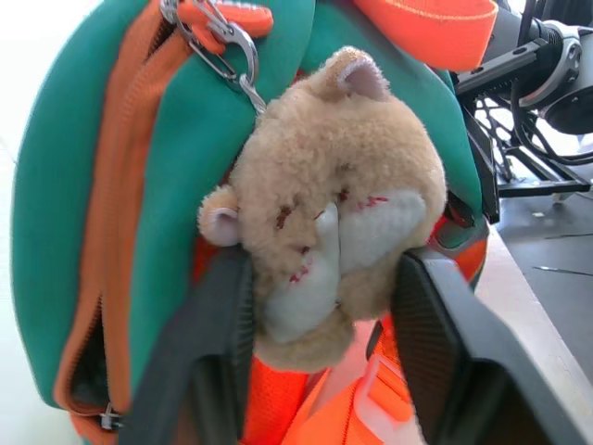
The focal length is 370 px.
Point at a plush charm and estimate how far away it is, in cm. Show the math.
Position in the image: (337, 185)
Edge pixels: (238, 158), (397, 262)
Apparent size = √((397 − 238)² + (262 − 158)²) = 190 px
Physical size ≈ 4.5 cm
Distance from the camera = focal length × physical size / apparent size = 370 × 4.5 / 190 = 8.8 cm
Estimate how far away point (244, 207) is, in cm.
8.2
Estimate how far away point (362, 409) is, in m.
0.222
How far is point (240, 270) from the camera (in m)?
0.077
